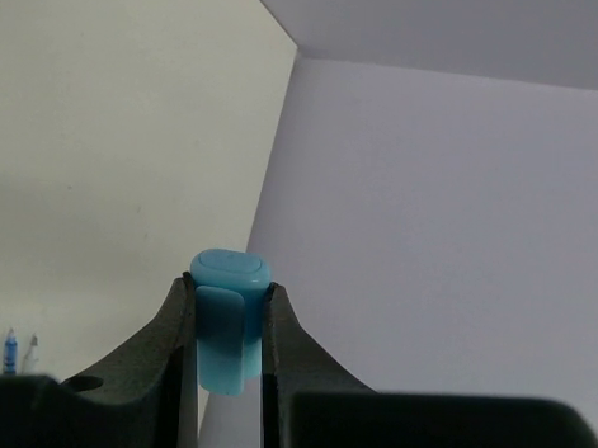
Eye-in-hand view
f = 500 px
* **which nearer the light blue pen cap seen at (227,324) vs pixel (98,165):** the light blue pen cap seen at (227,324)
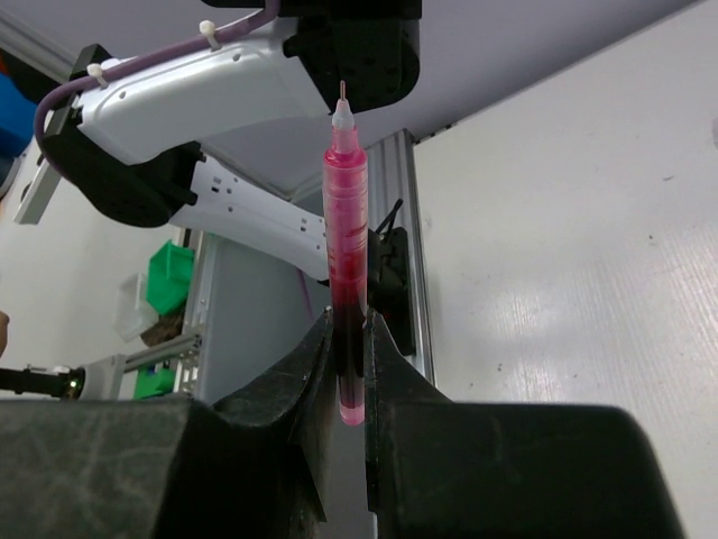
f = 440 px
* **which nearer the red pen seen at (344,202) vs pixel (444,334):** the red pen seen at (344,202)
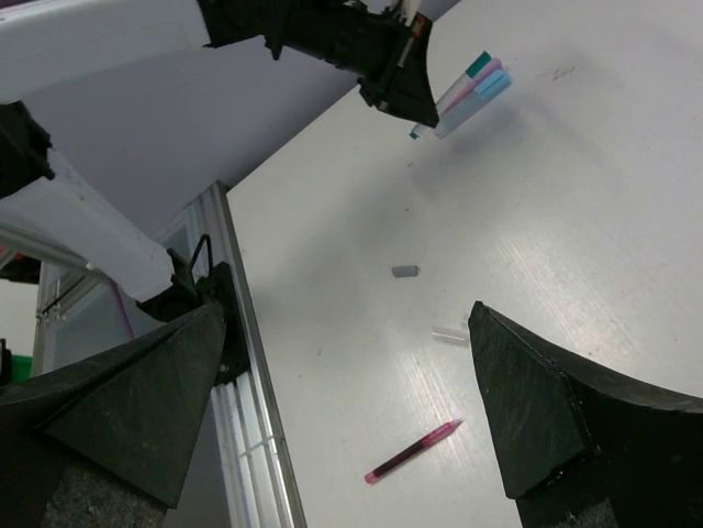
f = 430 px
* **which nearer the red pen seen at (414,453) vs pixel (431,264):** the red pen seen at (414,453)
